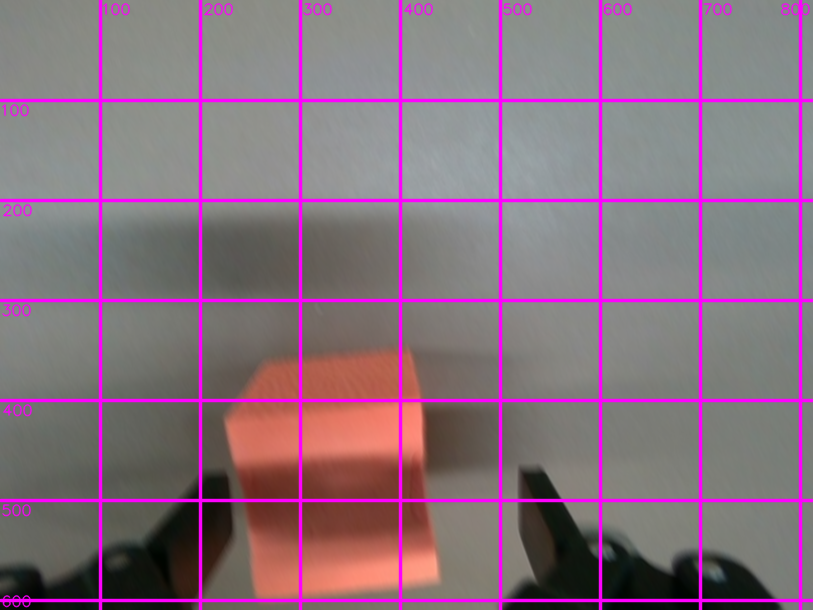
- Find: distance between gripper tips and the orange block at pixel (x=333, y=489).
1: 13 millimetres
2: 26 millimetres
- 2
